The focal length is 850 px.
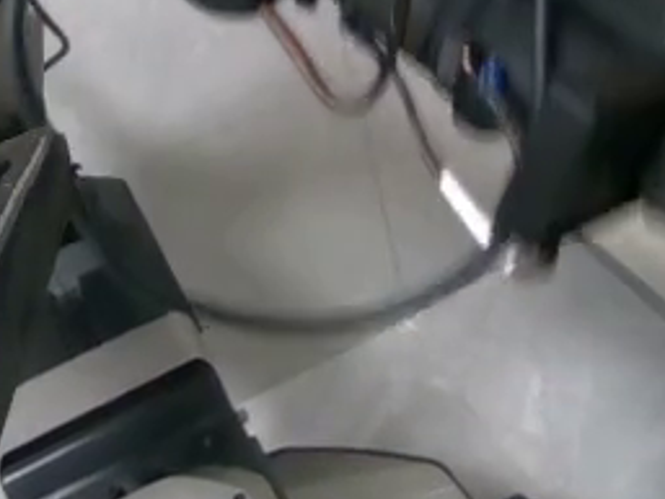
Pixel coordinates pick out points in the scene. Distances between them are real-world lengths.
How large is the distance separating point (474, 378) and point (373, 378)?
137mm

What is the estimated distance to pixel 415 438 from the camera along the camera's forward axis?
3.448 ft

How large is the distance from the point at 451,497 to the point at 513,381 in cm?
35.9

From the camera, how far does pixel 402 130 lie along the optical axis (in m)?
0.999

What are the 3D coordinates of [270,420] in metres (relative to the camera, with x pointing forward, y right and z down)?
(1.156, -0.084, 0.226)

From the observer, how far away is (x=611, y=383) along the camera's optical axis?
990mm

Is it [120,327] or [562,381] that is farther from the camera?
[562,381]

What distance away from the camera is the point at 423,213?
107.3 cm

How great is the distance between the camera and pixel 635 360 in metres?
0.996

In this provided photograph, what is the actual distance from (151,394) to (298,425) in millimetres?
664

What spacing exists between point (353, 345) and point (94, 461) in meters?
0.706

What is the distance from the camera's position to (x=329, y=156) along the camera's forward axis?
3.195 feet

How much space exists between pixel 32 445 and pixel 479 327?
722mm

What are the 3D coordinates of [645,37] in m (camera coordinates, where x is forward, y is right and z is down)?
(0.236, 0.089, -0.060)

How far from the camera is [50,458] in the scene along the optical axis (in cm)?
48.4

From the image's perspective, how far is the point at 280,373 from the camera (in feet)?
3.861

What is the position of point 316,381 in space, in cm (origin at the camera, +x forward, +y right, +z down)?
(116.5, -2.2, 17.6)

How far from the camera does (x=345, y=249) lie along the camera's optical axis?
106.2 cm

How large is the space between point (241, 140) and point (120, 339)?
435mm
